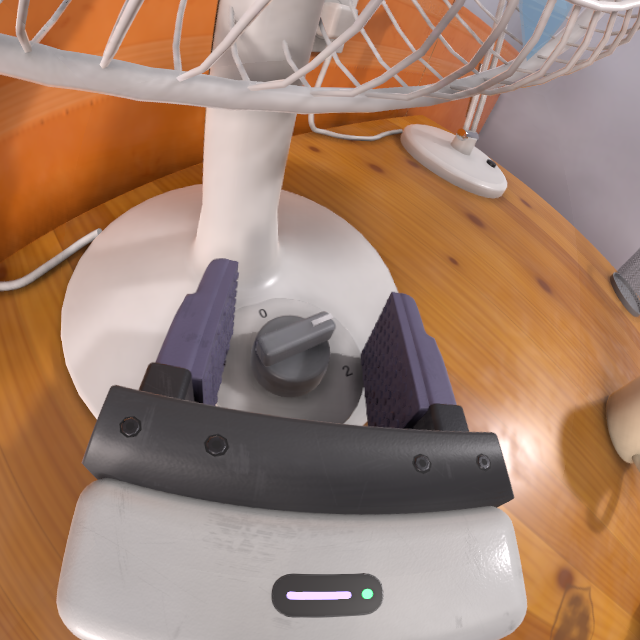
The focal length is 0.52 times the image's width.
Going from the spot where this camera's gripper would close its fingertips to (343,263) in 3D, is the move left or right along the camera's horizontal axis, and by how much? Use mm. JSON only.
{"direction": "right", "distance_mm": 19}

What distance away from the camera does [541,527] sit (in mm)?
152

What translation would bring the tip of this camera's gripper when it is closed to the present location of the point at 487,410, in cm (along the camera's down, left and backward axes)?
(6.2, -11.6, -6.3)

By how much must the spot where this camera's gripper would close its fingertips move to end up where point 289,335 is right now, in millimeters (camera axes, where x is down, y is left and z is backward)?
(8, 5, 14)

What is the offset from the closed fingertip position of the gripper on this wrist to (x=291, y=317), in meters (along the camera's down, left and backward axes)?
(0.002, 0.006, -0.003)

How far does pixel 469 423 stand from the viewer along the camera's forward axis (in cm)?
18.5

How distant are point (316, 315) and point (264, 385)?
35 millimetres

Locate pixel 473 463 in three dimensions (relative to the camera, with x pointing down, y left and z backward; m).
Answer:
(0.034, -0.036, -0.068)

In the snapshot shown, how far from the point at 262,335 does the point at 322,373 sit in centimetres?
2.9

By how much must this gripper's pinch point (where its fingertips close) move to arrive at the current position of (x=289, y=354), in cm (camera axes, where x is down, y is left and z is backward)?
(1.5, 0.6, 1.2)

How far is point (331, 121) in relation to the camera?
40.2cm

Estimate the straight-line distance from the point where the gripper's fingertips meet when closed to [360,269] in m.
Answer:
0.082

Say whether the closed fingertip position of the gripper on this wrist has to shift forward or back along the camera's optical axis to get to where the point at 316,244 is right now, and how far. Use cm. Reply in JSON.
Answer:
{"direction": "forward", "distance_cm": 6.3}

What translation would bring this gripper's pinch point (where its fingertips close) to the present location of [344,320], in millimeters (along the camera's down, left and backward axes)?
(3, -18, -42)

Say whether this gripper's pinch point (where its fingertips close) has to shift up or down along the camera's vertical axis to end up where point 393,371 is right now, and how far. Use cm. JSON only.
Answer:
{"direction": "down", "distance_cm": 2.0}

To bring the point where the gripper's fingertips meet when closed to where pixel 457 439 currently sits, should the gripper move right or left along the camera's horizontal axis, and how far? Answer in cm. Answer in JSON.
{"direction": "right", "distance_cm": 3.9}

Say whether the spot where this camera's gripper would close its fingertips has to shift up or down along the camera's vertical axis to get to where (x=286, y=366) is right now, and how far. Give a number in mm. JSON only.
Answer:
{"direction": "down", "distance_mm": 20}

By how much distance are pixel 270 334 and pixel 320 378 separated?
3.0 centimetres

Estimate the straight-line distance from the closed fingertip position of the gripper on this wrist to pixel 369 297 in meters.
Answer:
0.070

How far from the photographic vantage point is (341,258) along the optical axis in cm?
19.8
